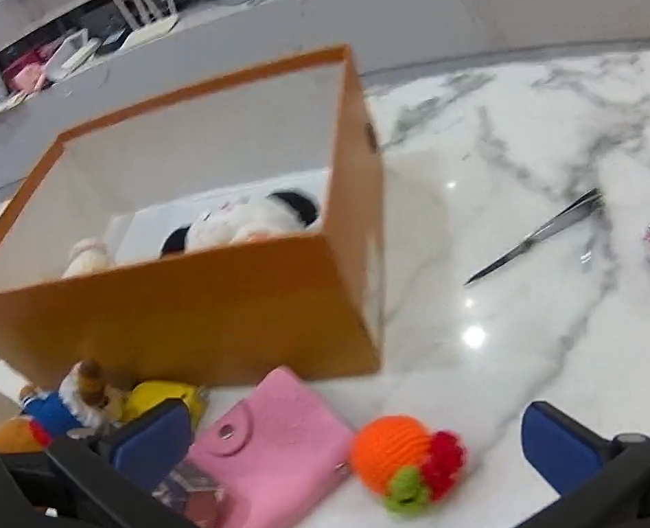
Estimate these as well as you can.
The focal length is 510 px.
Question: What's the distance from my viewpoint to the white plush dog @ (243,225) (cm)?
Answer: The white plush dog @ (243,225) sits about 33.3 cm away.

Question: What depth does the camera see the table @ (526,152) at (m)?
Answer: Its depth is about 0.412 m.

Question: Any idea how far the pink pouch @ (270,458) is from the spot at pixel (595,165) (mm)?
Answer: Estimated: 336 mm.

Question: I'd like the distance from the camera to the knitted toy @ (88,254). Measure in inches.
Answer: Roughly 14.8 in from the viewpoint.

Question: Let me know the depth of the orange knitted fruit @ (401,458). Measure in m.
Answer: That's 0.236 m.

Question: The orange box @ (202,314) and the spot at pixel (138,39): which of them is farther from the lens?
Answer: The spot at pixel (138,39).

